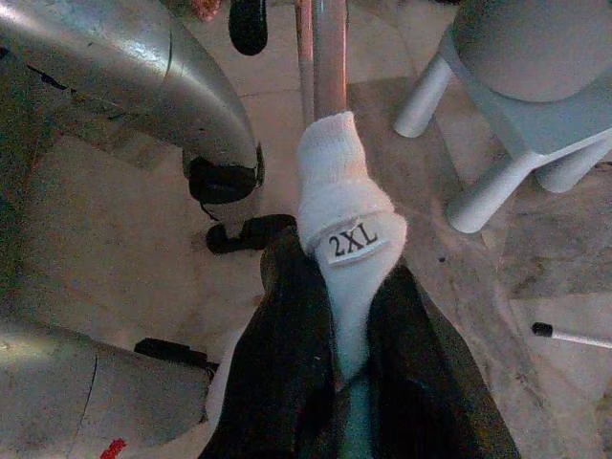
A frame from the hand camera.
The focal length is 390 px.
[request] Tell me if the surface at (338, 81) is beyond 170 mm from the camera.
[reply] Nope.
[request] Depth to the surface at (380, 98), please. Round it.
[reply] 94 cm.
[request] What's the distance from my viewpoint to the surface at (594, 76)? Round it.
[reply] 54 cm.
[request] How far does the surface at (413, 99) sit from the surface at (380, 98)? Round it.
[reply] 13 cm.
